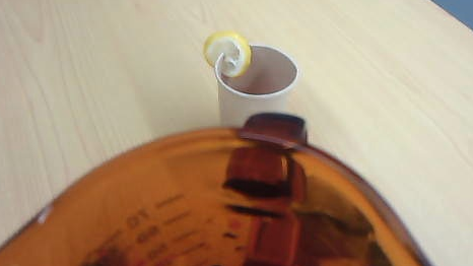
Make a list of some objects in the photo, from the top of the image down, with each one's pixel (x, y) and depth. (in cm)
1. lemon slice: [235, 50]; 41.8 cm
2. white paper cup: [271, 74]; 44.5 cm

